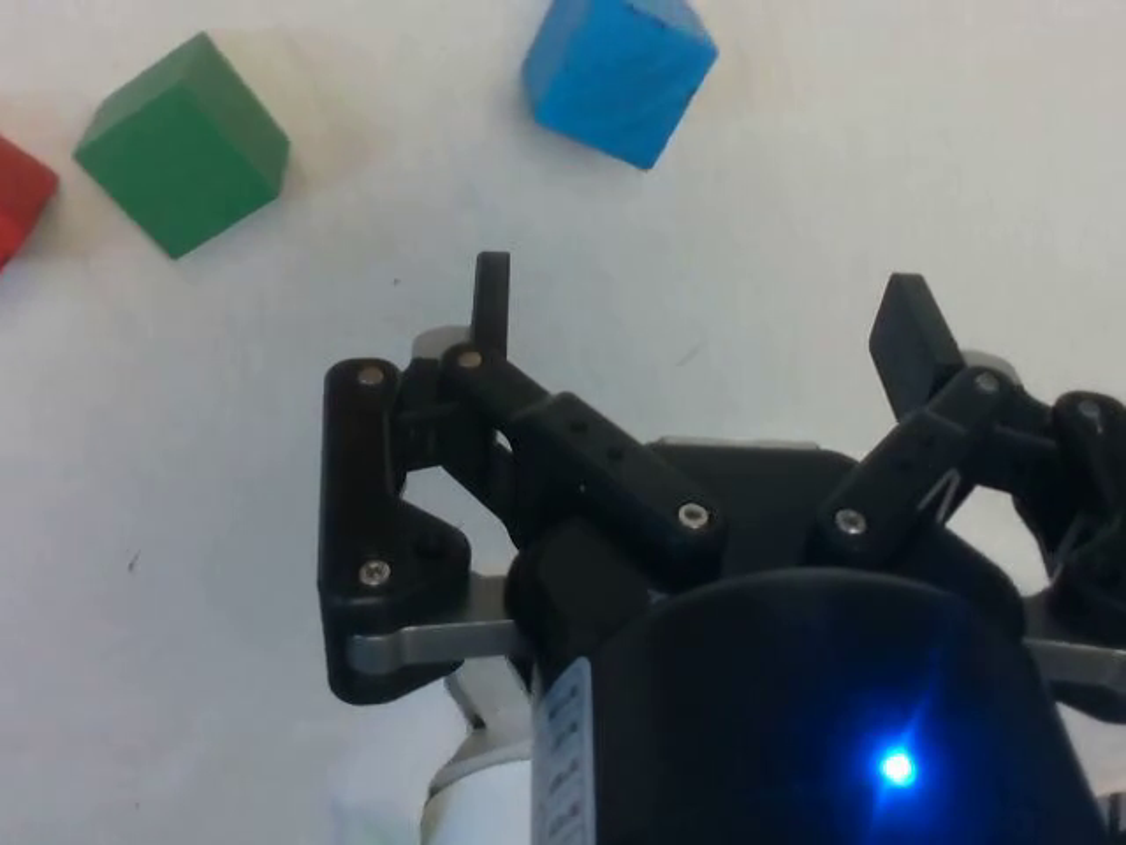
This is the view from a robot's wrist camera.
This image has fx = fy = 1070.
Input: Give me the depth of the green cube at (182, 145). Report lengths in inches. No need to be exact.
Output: 14 in
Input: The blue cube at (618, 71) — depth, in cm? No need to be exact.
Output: 37 cm
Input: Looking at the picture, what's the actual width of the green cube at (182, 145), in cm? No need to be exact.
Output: 7 cm
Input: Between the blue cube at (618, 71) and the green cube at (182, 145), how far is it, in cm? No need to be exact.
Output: 15 cm
